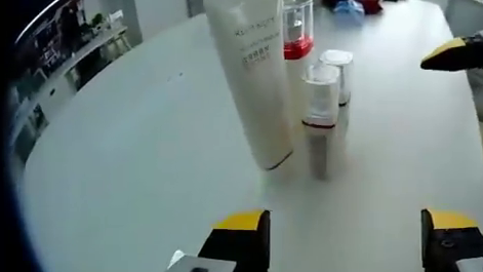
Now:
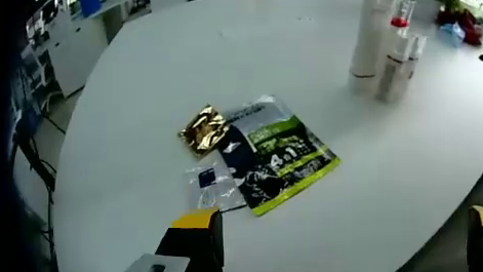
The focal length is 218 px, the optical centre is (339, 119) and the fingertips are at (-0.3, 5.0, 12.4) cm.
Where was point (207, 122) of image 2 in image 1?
out of view
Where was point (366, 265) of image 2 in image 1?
out of view
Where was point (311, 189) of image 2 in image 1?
out of view
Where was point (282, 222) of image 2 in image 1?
out of view
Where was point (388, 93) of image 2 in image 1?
[327, 170]
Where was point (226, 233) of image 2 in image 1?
out of view
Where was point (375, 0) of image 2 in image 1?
[242, 34]
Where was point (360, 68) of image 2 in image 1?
[267, 158]
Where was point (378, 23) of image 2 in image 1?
[267, 77]
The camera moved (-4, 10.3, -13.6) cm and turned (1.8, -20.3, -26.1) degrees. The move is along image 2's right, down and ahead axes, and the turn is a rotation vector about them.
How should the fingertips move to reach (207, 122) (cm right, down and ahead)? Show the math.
Match in image 1: out of view, so can't triangulate
Estimated depth ~ 25.1 cm
Right of the camera ~ -17.6 cm
Down from the camera ~ 0.4 cm
Offset = (right, down, depth) - fingertips = (-17.6, 0.4, 25.1) - (-0.3, 5.0, 12.4) = (-17.3, -4.6, 12.7) cm
Is that point where the fingertips would close? no
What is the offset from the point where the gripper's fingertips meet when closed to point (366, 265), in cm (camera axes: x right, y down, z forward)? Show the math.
Match in image 1: out of view, so can't triangulate
Estimated depth ~ 17.0 cm
Right of the camera ~ 2.5 cm
Down from the camera ~ 13.7 cm
Offset = (right, down, depth) - fingertips = (2.5, 13.7, 17.0) - (-0.3, 5.0, 12.4) = (2.8, 8.7, 4.6) cm
Is that point where the fingertips would close? no
